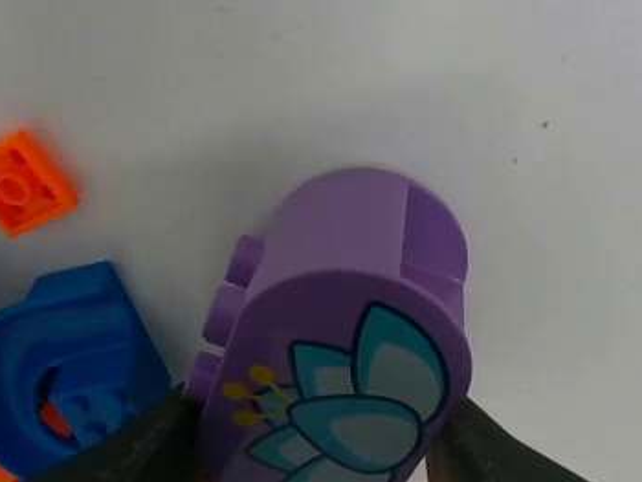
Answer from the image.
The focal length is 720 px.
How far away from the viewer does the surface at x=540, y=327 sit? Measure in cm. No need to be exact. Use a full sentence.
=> The image puts the surface at x=540, y=327 at a depth of 14 cm.
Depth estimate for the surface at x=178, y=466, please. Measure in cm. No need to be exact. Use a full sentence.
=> The camera sees the surface at x=178, y=466 at a depth of 12 cm.
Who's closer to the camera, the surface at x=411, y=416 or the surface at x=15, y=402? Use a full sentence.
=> Checking the surface at x=411, y=416 against the surface at x=15, y=402, the one with less depth is the surface at x=411, y=416.
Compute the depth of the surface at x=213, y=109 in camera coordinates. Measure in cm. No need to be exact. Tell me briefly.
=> The surface at x=213, y=109 is at a depth of 12 cm.
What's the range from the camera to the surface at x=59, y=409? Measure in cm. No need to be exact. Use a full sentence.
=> The image puts the surface at x=59, y=409 at a depth of 14 cm.
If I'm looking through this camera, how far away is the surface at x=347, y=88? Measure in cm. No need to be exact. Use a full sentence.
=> Measured from the camera, the surface at x=347, y=88 is 12 cm away.
